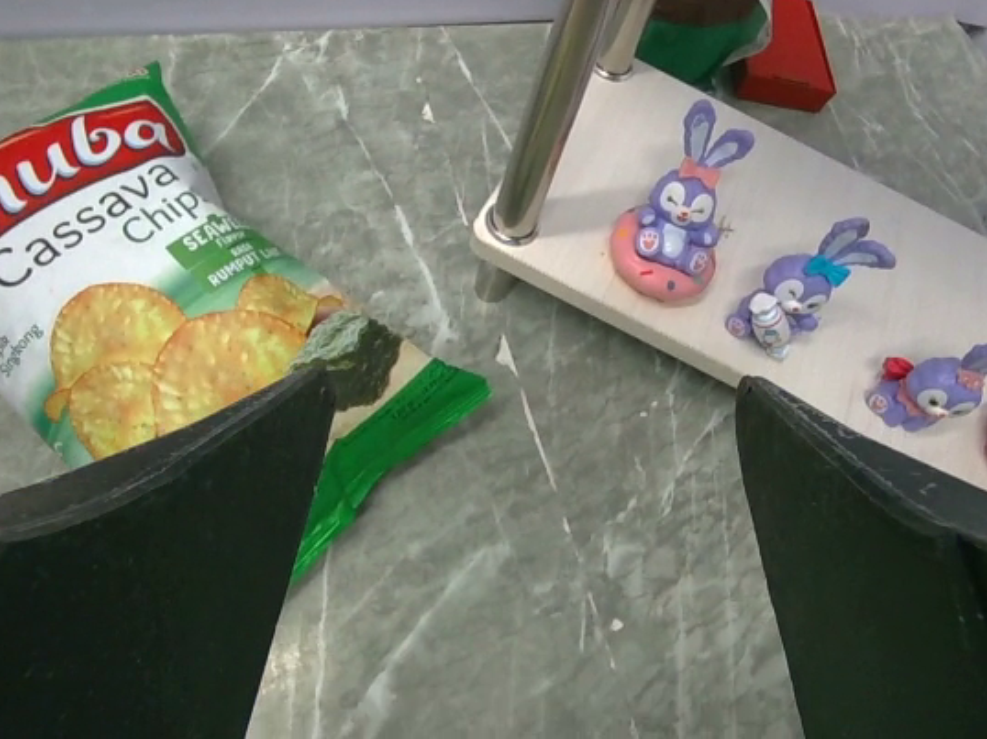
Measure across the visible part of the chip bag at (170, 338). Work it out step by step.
Actual size ≈ 12.7 cm
Opposite edges: (59, 453), (267, 238)
Size in the image = √((267 − 59)² + (453 − 238)²) = 299 px
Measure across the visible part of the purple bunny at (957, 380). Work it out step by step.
Actual size ≈ 3.1 cm
Opposite edges: (954, 357), (962, 415)
Size in the image = √((962 − 954)² + (415 − 357)²) = 59 px
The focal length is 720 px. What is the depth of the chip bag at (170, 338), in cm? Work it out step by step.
Depth = focal length × actual size ÷ size in the image = 720 × 12.7 ÷ 299 = 30.6 cm
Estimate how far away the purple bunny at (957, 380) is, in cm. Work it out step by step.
Depth = focal length × actual size ÷ size in the image = 720 × 3.1 ÷ 59 = 37.8 cm
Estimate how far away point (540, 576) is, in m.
0.38
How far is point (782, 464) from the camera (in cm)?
11.7
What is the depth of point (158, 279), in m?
0.31
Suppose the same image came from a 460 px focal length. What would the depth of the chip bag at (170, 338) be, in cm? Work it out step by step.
Depth = focal length × actual size ÷ size in the image = 460 × 12.7 ÷ 299 = 19.5 cm
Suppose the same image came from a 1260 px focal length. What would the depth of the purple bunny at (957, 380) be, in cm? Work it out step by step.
Depth = focal length × actual size ÷ size in the image = 1260 × 3.1 ÷ 59 = 66.2 cm
